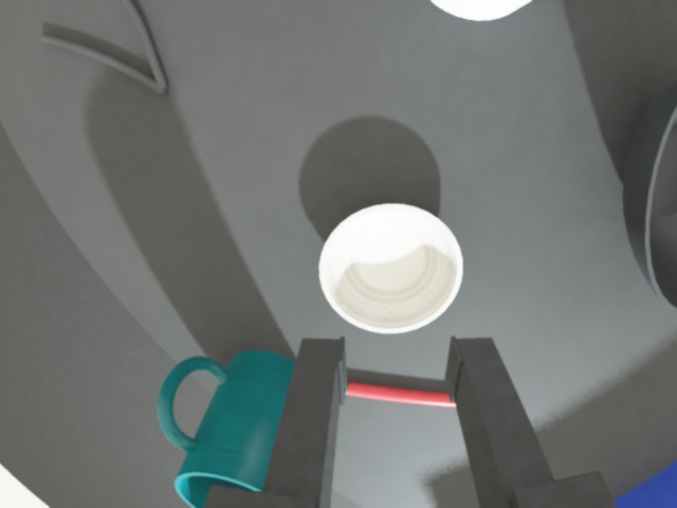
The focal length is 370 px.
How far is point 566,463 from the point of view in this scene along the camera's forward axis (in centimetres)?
31.1

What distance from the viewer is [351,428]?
0.974 ft

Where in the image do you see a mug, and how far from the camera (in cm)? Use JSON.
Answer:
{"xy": [229, 422], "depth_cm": 20.1}

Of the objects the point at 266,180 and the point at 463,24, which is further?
the point at 266,180

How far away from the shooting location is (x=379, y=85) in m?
0.19

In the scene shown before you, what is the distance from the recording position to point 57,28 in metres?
0.18

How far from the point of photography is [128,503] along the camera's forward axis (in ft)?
5.69

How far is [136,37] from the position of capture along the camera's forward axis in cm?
18.5

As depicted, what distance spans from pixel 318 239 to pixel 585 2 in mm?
231

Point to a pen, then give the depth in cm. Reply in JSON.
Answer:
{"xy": [398, 395], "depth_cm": 26.5}

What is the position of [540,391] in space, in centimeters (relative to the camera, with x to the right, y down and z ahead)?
(17.2, 11.9, 26.7)

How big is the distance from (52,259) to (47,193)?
3.571ft

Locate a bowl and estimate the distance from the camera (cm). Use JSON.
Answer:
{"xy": [390, 268], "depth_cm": 22.8}

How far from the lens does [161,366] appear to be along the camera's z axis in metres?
1.13

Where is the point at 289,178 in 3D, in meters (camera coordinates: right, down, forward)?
(-0.030, -0.045, 0.215)

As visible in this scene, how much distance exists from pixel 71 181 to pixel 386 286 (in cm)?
25.0

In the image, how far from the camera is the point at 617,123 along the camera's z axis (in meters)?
0.18

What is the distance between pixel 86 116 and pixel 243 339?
20.4 cm
